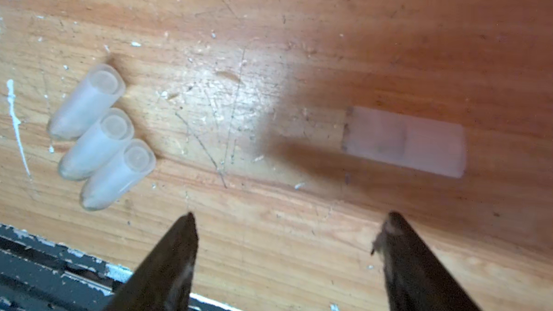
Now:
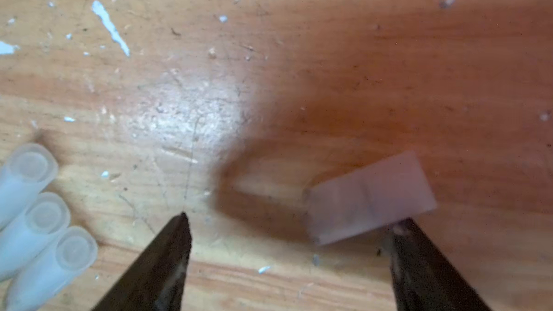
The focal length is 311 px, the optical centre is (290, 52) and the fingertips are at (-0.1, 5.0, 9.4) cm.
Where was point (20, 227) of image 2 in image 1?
[95, 133]
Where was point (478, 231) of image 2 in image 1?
[505, 158]
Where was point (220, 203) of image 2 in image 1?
[263, 123]
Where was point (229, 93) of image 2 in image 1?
[276, 21]
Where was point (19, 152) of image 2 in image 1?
[95, 70]
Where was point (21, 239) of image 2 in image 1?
[95, 144]
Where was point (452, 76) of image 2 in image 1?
[487, 5]
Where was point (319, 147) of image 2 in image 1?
[355, 72]
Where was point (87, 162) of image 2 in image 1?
[149, 83]
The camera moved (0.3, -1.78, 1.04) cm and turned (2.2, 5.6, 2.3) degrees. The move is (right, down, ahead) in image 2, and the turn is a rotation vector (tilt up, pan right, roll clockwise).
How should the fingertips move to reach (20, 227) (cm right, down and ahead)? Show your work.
In image 1: (95, 133)
Lens distortion: small
Without the rotation = (95, 133) rotated by (-2.2, -5.6, -2.3) degrees = (51, 161)
Disparity in y = 161 - 227 = -66 px
Pixels from centre = 161 - 52 = 109 px
Depth = (focal length · move down - pixels from centre · move ahead) / disparity = (311 · (-1.78) - 109 · 1.04) / (-66) = (-553.58 - 113.36) / (-66) = -666.94 / (-66) = 10.1 cm
Right of the camera ≈ -8.8 cm
Down from the camera ≈ 5.3 cm
From the fingertips = (right, down, depth) - fingertips = (-8.8, 5.3, 10.1) - (-0.1, 5.0, 9.4) = (-8.7, 0.3, 0.7) cm
Between the fingers? no
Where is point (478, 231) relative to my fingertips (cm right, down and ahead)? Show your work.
In image 1: (505, 158)
Lens distortion: small
Without the rotation = (505, 158) rotated by (-2.2, -5.6, -2.3) degrees = (469, 157)
Disparity in y = 157 - 231 = -74 px
Pixels from centre = 157 - 52 = 105 px
Depth = (focal length · move down - pixels from centre · move ahead) / disparity = (311 · (-1.78) - 105 · 1.04) / (-74) = (-553.58 - 109.2) / (-74) = -662.78 / (-74) = 9.0 cm
Right of the camera ≈ 5.5 cm
Down from the camera ≈ 4.9 cm
From the fingertips = (right, down, depth) - fingertips = (5.5, 4.9, 9.0) - (-0.1, 5.0, 9.4) = (5.6, -0.1, -0.4) cm
Between the fingers? no
